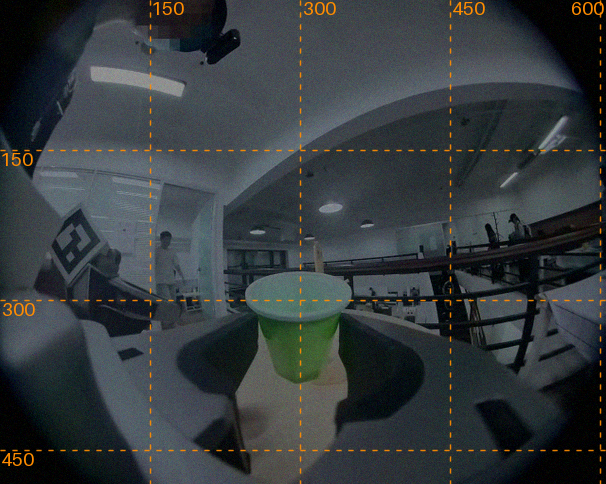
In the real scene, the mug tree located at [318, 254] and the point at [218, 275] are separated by 6.8 feet, point to point.
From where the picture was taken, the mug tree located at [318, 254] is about 1.2 feet away.
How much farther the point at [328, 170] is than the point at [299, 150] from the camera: 6.5 feet.
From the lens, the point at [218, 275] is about 6.3 feet away.
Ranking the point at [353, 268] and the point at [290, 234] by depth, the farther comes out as the point at [290, 234].
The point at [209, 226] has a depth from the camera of 6.7 feet.
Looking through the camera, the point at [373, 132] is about 6.8 feet away.
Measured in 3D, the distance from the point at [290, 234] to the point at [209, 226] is 11.0 feet.
